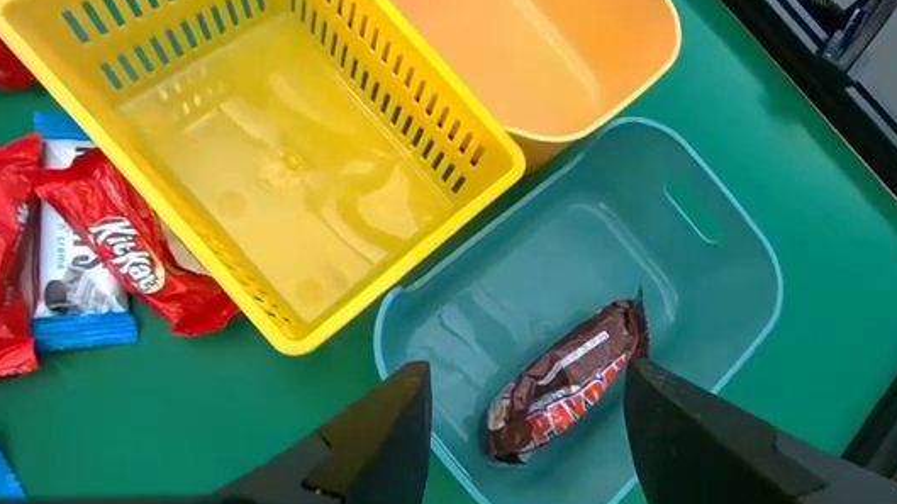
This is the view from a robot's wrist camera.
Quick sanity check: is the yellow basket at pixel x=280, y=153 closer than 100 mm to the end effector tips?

nope

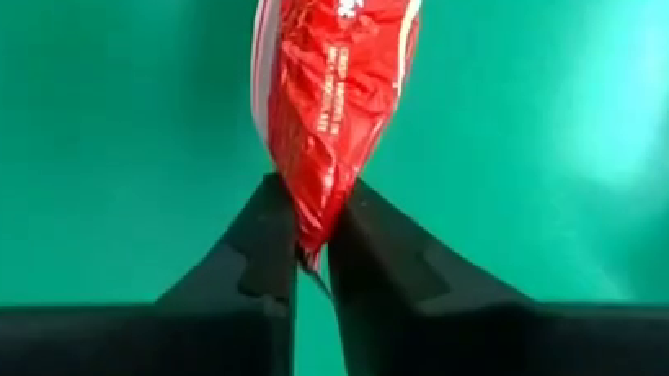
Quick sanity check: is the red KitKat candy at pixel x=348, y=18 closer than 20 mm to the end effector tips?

nope

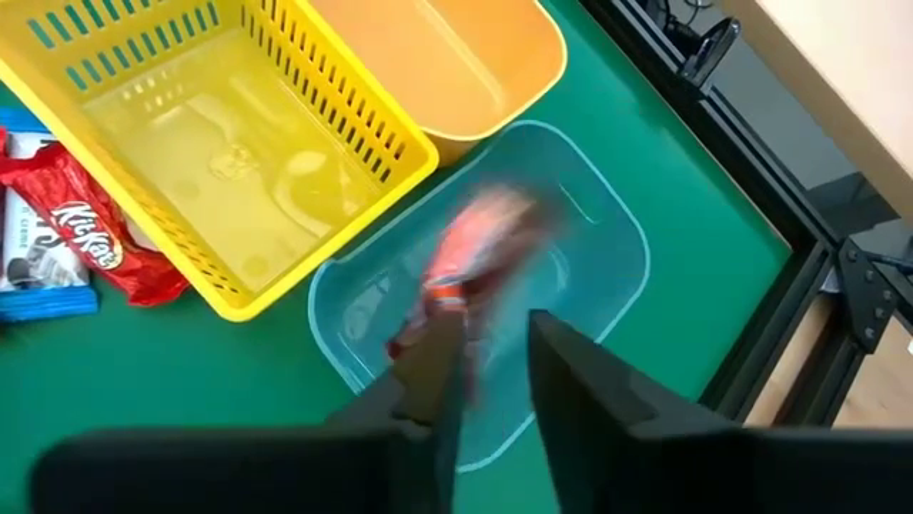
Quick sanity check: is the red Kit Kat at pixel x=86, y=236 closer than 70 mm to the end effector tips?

nope

